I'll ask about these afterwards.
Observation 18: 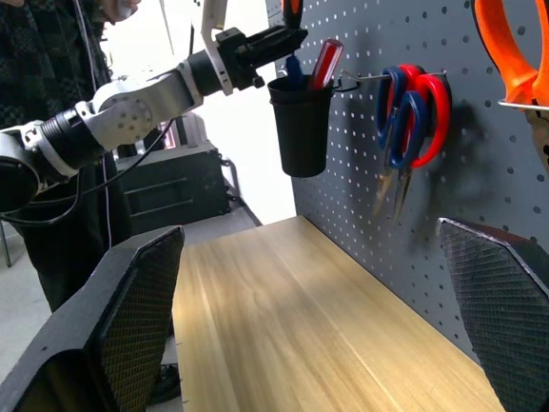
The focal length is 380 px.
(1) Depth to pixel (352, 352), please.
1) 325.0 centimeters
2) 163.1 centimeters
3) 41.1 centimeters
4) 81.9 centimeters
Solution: 3
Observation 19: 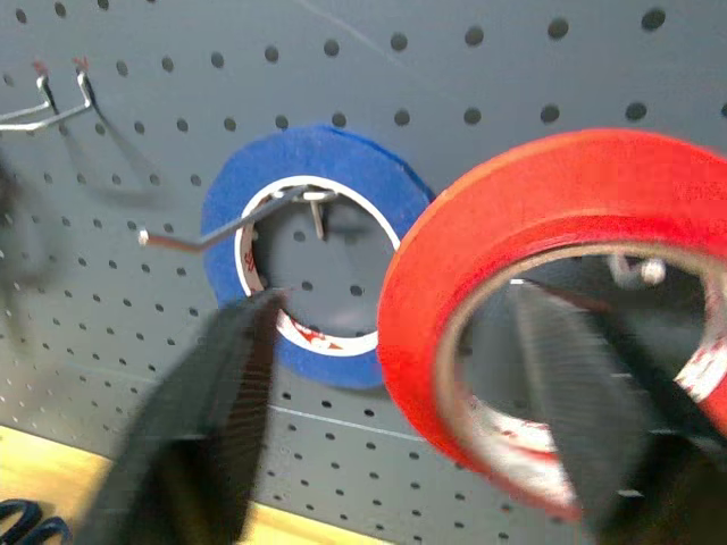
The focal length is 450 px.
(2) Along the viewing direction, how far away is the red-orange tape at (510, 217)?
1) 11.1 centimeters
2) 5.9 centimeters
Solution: 1
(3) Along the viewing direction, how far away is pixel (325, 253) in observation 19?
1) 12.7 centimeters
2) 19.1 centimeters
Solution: 2
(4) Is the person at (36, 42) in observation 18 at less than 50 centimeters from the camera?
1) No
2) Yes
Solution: 1
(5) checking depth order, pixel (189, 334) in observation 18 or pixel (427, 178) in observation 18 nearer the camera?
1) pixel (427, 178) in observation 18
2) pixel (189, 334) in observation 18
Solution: 1
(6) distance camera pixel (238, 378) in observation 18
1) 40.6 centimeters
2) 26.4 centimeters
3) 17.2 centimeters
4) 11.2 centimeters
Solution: 1
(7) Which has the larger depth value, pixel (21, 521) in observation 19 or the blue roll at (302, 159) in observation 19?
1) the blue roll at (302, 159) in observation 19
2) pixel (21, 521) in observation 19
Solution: 2
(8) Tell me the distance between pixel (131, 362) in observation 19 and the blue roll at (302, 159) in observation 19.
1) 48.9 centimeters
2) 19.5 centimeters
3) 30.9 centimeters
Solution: 2
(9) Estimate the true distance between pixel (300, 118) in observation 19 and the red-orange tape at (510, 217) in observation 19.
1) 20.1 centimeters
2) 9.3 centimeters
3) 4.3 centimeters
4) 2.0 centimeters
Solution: 2
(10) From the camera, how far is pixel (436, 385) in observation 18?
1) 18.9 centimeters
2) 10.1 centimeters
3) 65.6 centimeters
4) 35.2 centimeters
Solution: 4
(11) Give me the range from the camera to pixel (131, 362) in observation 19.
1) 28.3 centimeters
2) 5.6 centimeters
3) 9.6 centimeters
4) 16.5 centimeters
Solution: 1
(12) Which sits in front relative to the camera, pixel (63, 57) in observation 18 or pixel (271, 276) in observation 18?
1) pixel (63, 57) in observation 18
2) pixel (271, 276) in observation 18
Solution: 2
